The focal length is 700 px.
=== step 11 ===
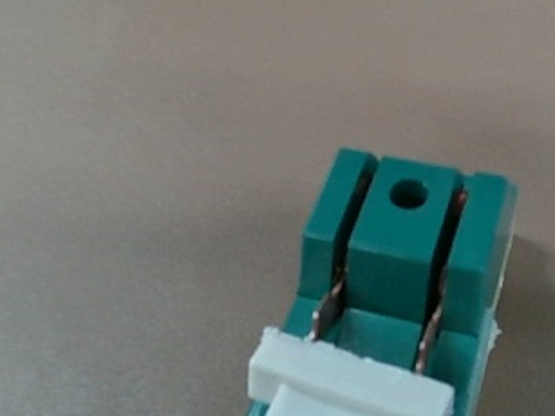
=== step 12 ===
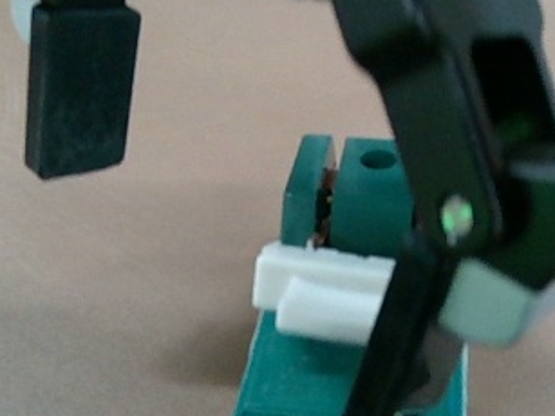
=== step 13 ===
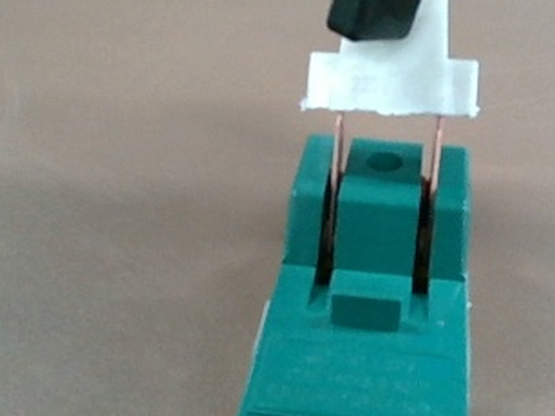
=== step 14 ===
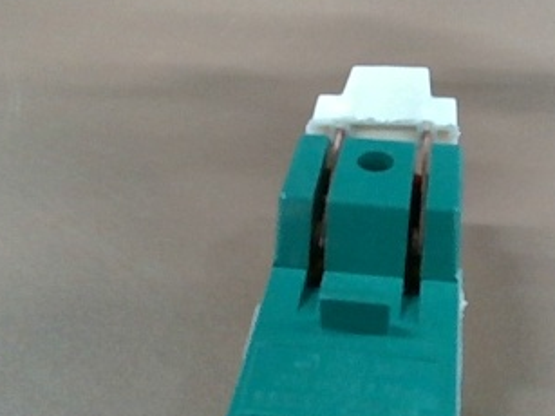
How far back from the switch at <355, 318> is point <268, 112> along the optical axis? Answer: Close to 13.9cm.
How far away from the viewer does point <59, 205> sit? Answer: 24.3cm or so.
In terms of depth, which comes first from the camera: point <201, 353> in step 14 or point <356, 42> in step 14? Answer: I'd say point <201, 353> in step 14.
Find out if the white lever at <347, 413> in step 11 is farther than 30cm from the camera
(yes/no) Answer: No.
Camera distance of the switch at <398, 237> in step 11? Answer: The depth is 15.0cm.
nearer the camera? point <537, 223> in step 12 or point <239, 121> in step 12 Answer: Point <537, 223> in step 12, it seems.
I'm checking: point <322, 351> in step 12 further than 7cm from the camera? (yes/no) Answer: Yes.
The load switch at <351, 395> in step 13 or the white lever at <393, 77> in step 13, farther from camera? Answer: The white lever is further away.
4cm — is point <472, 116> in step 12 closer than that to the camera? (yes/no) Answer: No.
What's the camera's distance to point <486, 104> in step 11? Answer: 23.7cm from the camera.
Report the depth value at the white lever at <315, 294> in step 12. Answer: The white lever at <315, 294> in step 12 sits about 13.0cm away.
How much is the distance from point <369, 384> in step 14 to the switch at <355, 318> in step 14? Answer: Roughly 1.5cm in a straight line.
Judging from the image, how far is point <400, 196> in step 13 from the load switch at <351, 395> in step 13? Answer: 4.8cm
